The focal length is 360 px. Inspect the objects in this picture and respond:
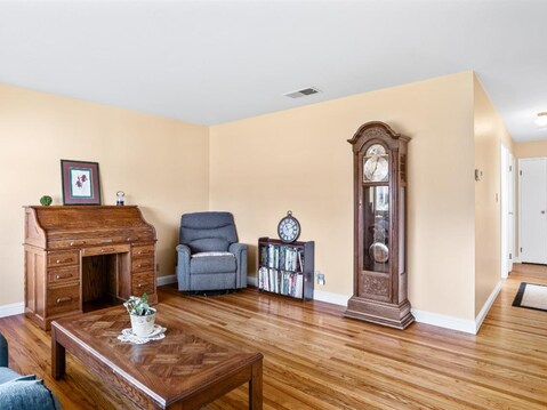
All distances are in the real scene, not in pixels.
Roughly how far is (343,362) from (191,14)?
2589 mm

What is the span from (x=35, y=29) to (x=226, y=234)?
3088 mm

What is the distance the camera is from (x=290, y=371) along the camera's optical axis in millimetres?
2470

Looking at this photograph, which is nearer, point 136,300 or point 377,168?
point 136,300

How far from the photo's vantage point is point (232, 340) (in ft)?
9.80

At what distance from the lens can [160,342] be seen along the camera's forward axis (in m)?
1.98

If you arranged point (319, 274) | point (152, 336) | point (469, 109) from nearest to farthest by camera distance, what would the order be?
point (152, 336) → point (469, 109) → point (319, 274)

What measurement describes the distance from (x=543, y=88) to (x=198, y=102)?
3622 millimetres

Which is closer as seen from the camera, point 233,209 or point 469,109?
point 469,109

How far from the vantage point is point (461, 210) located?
10.9 feet

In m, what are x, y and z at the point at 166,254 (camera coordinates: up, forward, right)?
(-0.69, 4.96, -1.51)

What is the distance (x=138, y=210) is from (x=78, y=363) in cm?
198

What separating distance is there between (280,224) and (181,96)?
194 cm

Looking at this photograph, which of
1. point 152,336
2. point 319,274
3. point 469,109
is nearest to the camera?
point 152,336

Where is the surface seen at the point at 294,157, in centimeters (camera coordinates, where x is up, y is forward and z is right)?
(61, 453, 25)

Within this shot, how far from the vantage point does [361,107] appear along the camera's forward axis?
3.91 metres

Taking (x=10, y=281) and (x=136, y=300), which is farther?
(x=10, y=281)

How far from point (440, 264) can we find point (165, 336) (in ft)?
8.54

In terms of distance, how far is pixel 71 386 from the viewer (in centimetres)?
220

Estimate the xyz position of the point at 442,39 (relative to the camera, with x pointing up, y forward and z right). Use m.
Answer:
(1.19, 2.64, 1.21)

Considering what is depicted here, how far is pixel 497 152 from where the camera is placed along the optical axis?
447 centimetres

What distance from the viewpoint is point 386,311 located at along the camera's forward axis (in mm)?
3411

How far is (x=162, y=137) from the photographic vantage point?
4881 millimetres
